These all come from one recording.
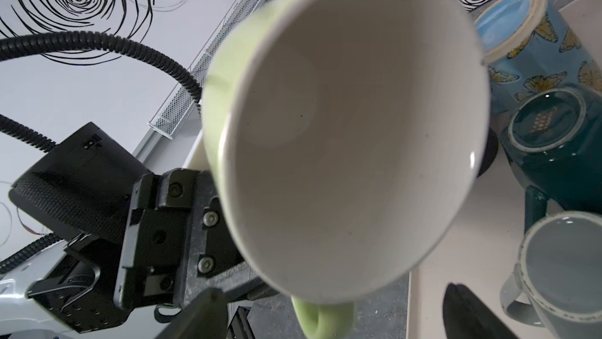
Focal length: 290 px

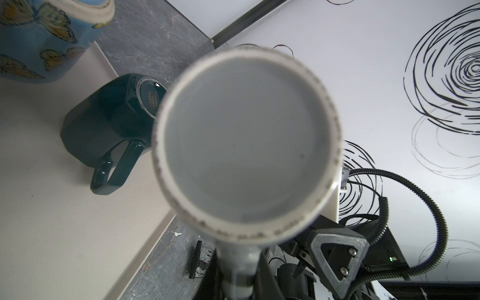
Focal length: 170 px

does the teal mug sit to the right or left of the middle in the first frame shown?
right
